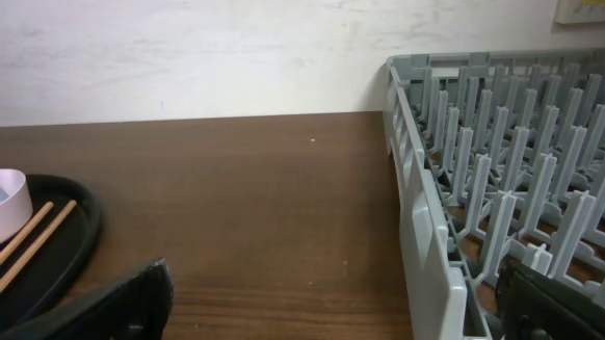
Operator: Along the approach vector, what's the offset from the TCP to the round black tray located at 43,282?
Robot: Approximately 15.6 cm.
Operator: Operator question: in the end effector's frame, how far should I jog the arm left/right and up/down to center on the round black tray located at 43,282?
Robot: It's 26.5 cm left and 16.6 cm down.
